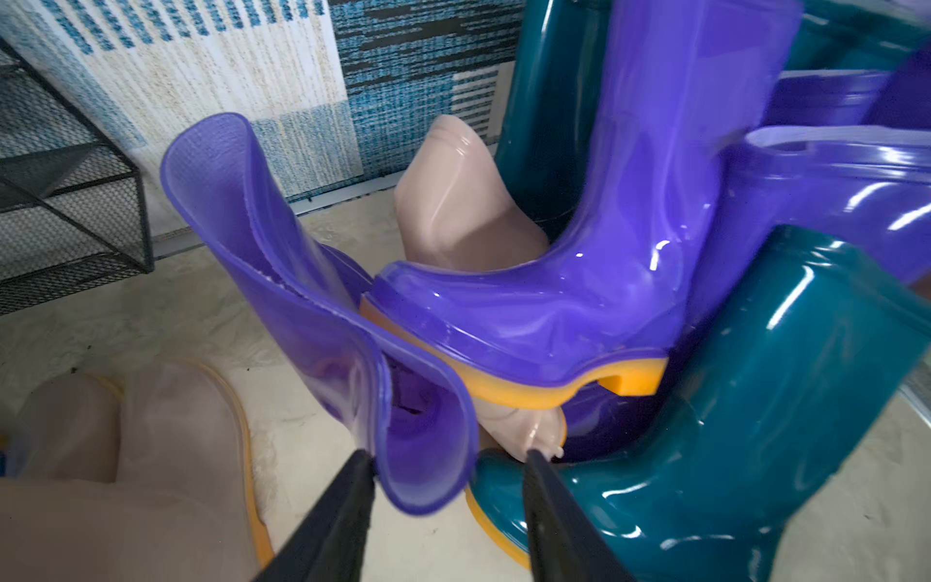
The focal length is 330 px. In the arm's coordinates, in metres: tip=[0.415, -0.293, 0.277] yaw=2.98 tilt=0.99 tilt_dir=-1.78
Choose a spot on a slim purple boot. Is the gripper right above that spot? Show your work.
Slim purple boot: pixel (554, 324)
Where the gripper would land: (450, 466)
Error right in the picture: about 0.049 m
Error up in the picture: about 0.055 m
Picture right, in the arm's axes = (cos(yaw), sin(yaw)) = (cos(2.98), sin(2.98)) = (-0.987, 0.161)
Picture up, in the arm's axes = (-sin(yaw), cos(yaw)) = (-0.161, -0.987)
Move = error right * picture right + error up * picture up = 0.049 * (-0.987, 0.161) + 0.055 * (-0.161, -0.987) = (-0.057, -0.046) m
Target = tip + move = (0.415, -0.293) + (-0.057, -0.046) = (0.358, -0.339) m
Distance to move = sqrt((-0.057)^2 + (-0.046)^2) = 0.073 m
Lined up (within 0.02 m)? 0.073 >= 0.02, so no
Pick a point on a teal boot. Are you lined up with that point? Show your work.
Teal boot: pixel (812, 346)
Where the gripper would land: (450, 466)
Error right in the picture: about 0.227 m
Error up in the picture: about 0.064 m
Picture right, in the arm's axes = (cos(yaw), sin(yaw)) = (cos(2.98), sin(2.98)) = (-0.987, 0.161)
Picture up, in the arm's axes = (-sin(yaw), cos(yaw)) = (-0.161, -0.987)
Move = error right * picture right + error up * picture up = 0.227 * (-0.987, 0.161) + 0.064 * (-0.161, -0.987) = (-0.234, -0.027) m
Target = tip + move = (0.415, -0.293) + (-0.234, -0.027) = (0.181, -0.320) m
Distance to move = sqrt((-0.234)^2 + (-0.027)^2) = 0.236 m
Lined up (within 0.02 m)? 0.236 >= 0.02, so no
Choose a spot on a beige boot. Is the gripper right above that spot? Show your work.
Beige boot: pixel (66, 459)
Where the gripper would land: (450, 466)
Error right in the picture: about -0.299 m
Error up in the picture: about 0.010 m
Picture right, in the arm's axes = (cos(yaw), sin(yaw)) = (cos(2.98), sin(2.98)) = (-0.987, 0.161)
Picture up, in the arm's axes = (-sin(yaw), cos(yaw)) = (-0.161, -0.987)
Move = error right * picture right + error up * picture up = -0.299 * (-0.987, 0.161) + 0.010 * (-0.161, -0.987) = (0.294, -0.058) m
Target = tip + move = (0.415, -0.293) + (0.294, -0.058) = (0.709, -0.351) m
Distance to move = sqrt(0.294^2 + (-0.058)^2) = 0.300 m
Lined up (within 0.02 m)? 0.300 >= 0.02, so no
